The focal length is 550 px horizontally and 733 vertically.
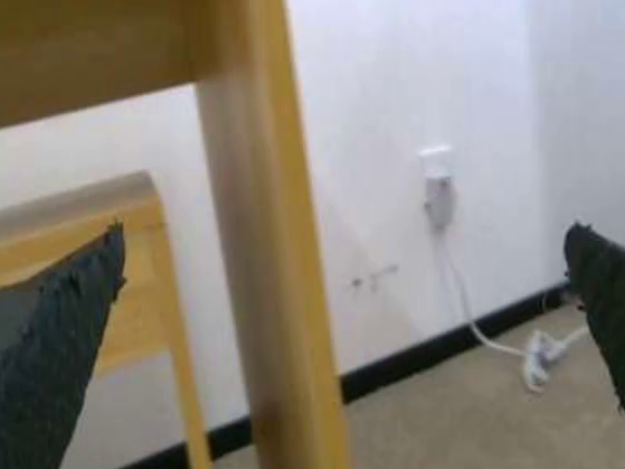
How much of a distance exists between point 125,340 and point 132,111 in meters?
0.644

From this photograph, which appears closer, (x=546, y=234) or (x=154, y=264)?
(x=154, y=264)

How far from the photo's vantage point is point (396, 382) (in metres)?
1.243

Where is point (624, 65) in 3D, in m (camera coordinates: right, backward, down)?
(0.795, -1.382, -0.323)

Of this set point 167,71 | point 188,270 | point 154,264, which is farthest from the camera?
point 188,270

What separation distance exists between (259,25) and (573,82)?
117.9 centimetres

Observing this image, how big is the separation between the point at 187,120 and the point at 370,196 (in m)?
0.414

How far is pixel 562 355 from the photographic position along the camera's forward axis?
3.880 feet

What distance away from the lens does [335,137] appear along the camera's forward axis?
1153 mm

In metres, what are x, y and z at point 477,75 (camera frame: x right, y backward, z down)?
(0.378, -1.239, -0.273)

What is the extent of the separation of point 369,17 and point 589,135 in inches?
25.26

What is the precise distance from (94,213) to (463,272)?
1020 millimetres

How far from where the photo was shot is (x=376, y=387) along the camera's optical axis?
124.1 cm

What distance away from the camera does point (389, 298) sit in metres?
1.233

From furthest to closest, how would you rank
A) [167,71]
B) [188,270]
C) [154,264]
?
[188,270] → [167,71] → [154,264]

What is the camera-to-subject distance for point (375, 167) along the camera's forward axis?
1.186 metres

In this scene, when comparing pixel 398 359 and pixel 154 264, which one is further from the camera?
pixel 398 359

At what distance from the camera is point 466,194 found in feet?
4.150

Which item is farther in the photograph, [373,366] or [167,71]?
[373,366]

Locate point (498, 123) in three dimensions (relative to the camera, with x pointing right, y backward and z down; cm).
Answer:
(43.4, -127.1, -19.6)

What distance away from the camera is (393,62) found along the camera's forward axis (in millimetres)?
1171

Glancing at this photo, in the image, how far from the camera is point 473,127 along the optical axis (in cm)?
125.0

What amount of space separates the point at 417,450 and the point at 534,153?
64.1 centimetres
